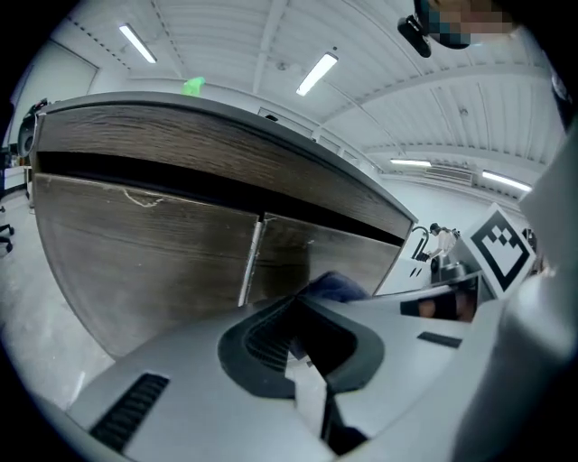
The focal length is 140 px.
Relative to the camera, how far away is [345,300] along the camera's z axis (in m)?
0.128

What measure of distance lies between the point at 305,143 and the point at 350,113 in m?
3.572

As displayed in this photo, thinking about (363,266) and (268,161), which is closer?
(268,161)

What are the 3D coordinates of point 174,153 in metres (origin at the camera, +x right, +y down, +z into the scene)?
(-0.104, -0.068, 0.090)

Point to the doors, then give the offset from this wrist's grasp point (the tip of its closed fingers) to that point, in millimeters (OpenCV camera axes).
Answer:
(251,264), offset (-59, -9, 58)

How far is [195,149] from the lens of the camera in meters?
0.097

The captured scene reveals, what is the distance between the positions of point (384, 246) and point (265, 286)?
0.265m

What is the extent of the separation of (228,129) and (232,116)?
0.041 feet

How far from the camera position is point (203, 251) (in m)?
0.137

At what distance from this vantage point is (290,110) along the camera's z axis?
292.2 cm

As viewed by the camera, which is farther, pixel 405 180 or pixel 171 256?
pixel 405 180

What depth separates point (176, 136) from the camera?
85 millimetres

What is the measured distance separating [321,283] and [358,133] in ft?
14.215

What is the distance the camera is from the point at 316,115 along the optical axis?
298.1 centimetres

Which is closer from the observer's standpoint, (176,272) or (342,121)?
(176,272)

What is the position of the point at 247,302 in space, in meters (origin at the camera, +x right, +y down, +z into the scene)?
(-0.068, 0.112, 0.191)

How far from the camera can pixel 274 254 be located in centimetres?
17.5

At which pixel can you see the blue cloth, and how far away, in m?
(336,287), 0.142 m

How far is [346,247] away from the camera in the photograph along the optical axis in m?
0.222
